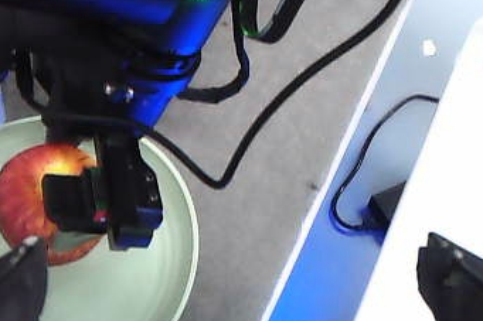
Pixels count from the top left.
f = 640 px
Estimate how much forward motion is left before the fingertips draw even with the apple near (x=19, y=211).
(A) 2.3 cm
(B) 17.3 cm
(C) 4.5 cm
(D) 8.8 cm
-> (B)
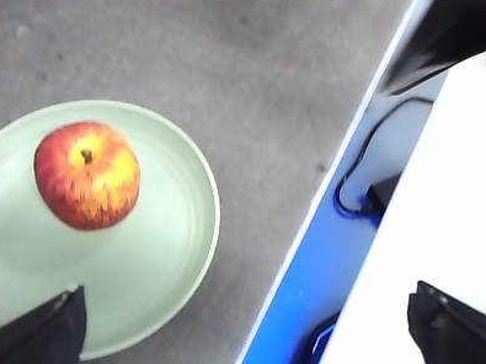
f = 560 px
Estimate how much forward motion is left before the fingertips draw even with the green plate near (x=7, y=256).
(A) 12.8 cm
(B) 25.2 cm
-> (B)
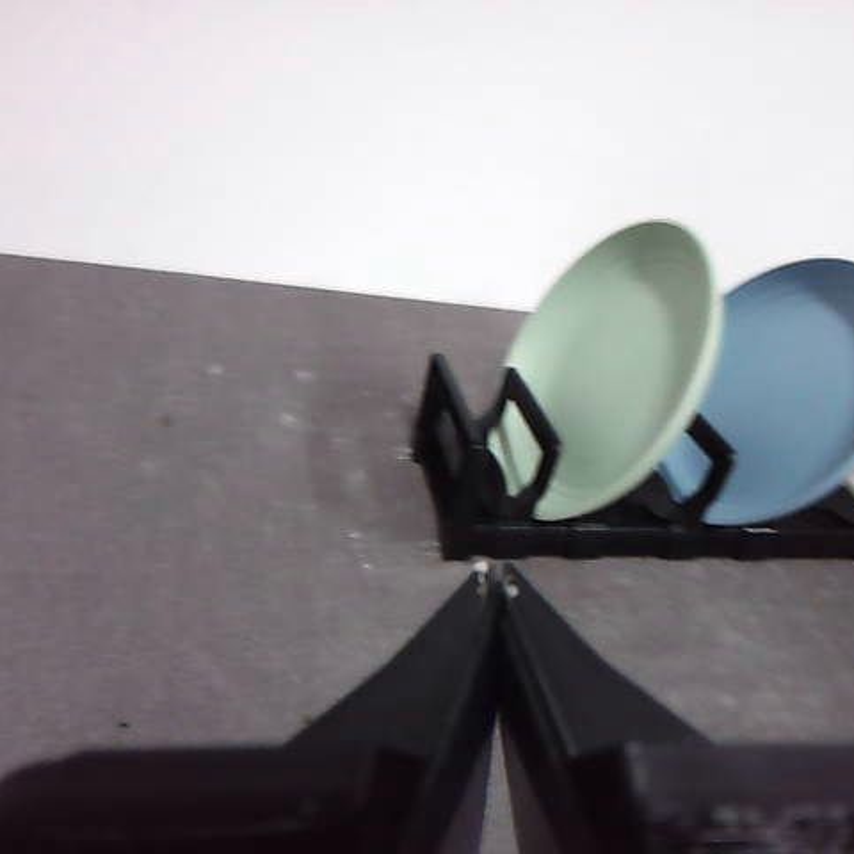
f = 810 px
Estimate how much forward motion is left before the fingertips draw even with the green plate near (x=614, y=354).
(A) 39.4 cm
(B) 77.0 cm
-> (A)
